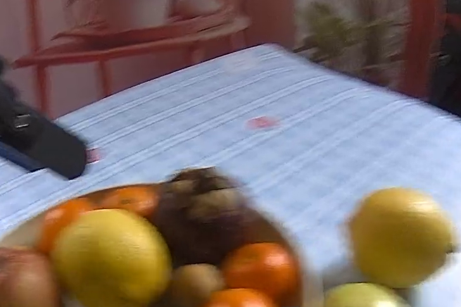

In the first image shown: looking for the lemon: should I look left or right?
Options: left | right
left
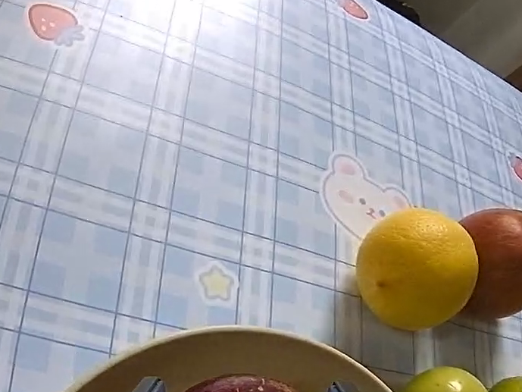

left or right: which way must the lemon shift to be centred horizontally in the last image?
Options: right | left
left
